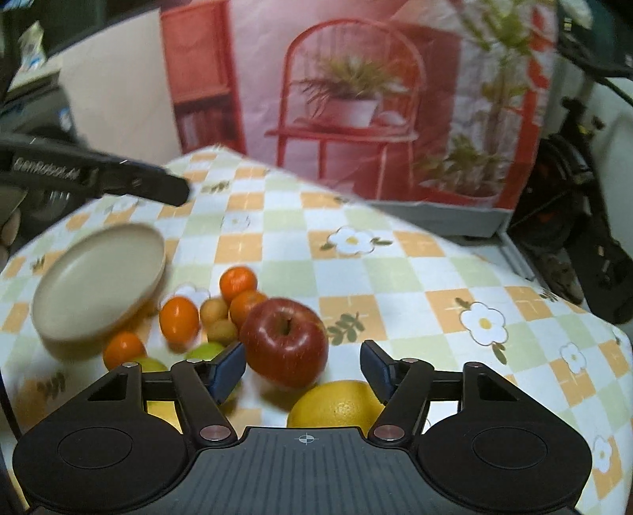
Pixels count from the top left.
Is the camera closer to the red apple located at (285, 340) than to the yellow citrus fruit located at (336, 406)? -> No
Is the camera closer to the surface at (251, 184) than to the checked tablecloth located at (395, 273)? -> No
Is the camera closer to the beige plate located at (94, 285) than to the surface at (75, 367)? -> No
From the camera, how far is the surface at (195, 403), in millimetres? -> 69 mm
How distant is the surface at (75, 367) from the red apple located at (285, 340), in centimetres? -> 22.6 cm
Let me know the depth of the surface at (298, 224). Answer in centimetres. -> 37.9 cm
